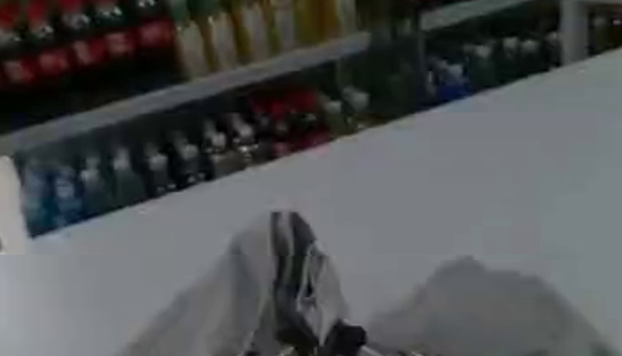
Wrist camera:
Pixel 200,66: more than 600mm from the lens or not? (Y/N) Y
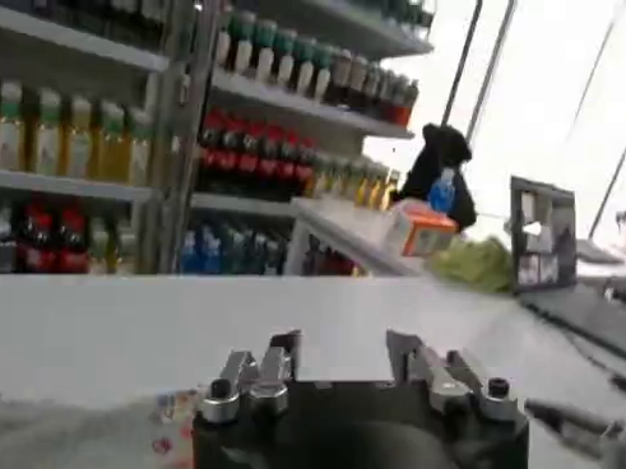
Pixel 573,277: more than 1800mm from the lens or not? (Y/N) N
